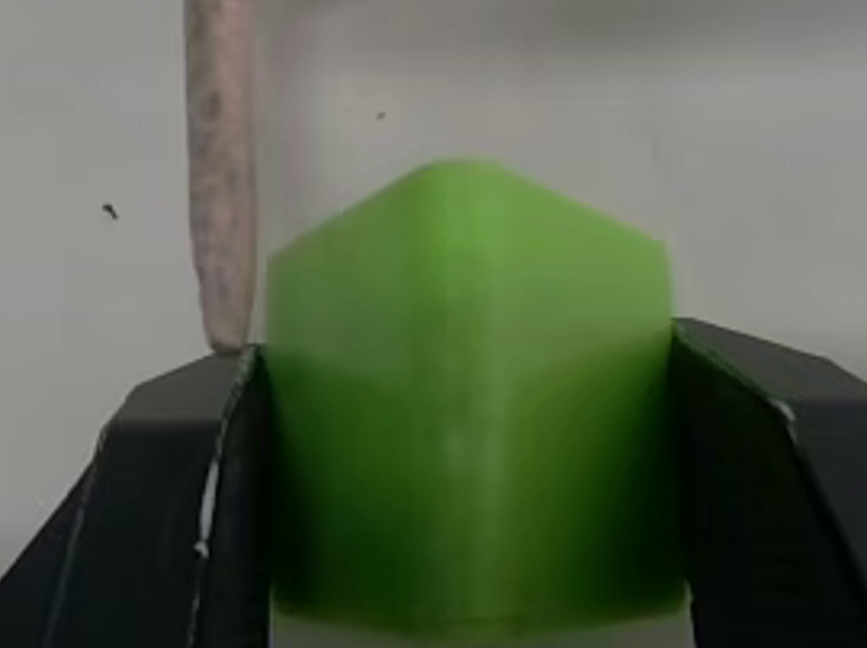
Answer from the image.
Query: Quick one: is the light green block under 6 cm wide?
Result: yep
